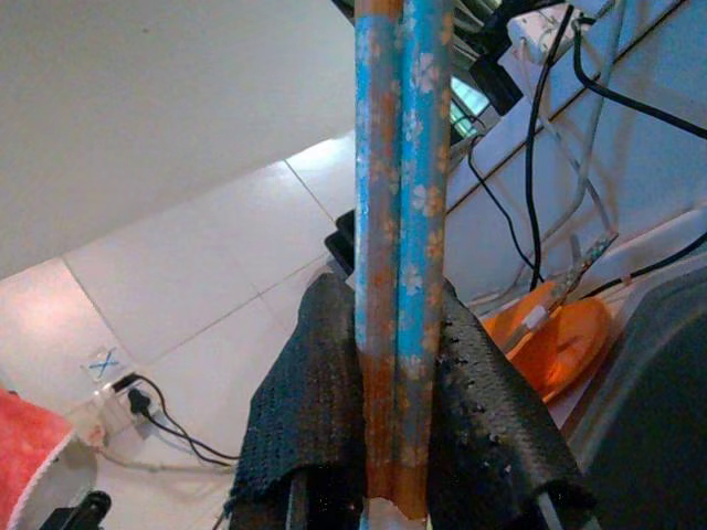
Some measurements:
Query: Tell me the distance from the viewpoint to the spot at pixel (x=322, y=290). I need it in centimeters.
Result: The spot at pixel (x=322, y=290) sits about 8.4 cm away.
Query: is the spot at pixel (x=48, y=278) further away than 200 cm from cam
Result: No
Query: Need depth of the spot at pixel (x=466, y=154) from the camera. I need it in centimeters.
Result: Depth: 55.9 cm.
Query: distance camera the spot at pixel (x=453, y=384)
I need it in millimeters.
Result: Roughly 64 mm from the viewpoint.
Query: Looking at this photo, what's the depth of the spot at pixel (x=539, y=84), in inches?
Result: The depth is 17.5 in.
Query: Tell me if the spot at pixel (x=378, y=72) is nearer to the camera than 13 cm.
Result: Yes
